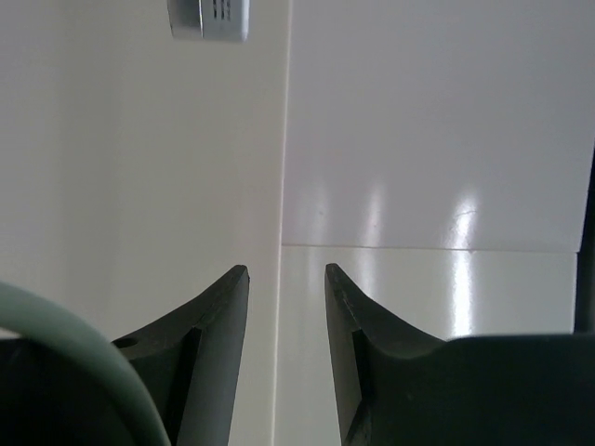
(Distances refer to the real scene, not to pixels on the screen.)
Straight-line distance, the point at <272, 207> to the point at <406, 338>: 52 cm.
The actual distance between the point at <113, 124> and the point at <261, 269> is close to 31 cm.
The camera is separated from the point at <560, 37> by 67 cm.
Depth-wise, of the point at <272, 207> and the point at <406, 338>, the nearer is the point at <406, 338>.
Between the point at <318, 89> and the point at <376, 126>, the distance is 11 cm.
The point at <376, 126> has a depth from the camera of 61 cm.
